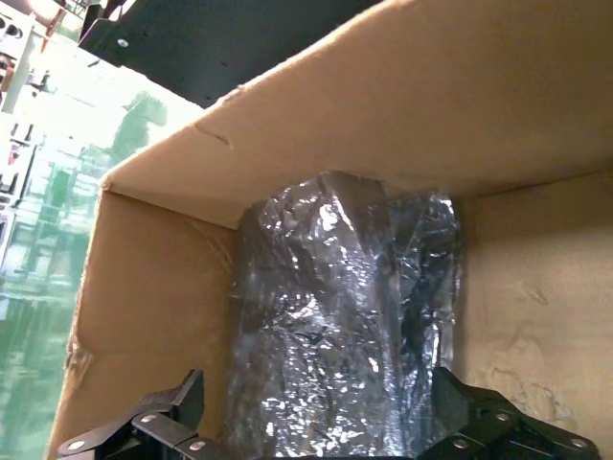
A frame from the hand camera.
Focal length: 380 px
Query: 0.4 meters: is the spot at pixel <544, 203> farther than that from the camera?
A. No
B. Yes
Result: A.
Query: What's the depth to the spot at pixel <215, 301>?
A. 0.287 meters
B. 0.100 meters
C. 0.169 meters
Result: A.
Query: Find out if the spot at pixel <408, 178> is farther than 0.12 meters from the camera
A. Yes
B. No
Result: A.
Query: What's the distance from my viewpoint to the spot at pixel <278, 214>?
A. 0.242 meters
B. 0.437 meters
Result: A.
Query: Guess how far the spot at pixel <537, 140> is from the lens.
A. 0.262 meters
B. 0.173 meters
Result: B.
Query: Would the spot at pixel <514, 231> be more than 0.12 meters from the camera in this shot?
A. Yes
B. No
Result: A.
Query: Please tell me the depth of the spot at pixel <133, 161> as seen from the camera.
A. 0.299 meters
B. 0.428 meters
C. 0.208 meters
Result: C.
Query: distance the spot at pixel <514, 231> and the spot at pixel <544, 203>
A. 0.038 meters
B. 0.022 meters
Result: B.
